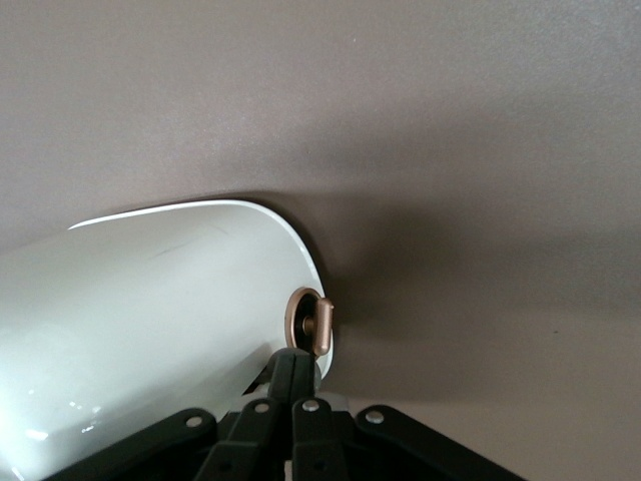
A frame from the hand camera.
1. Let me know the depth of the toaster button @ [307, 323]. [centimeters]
19.7 centimeters
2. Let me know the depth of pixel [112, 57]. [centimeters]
24.0 centimeters
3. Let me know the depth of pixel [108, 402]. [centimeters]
11.4 centimeters
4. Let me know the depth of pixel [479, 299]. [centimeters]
20.5 centimeters
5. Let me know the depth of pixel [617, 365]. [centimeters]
19.0 centimeters
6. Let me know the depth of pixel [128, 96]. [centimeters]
24.6 centimeters
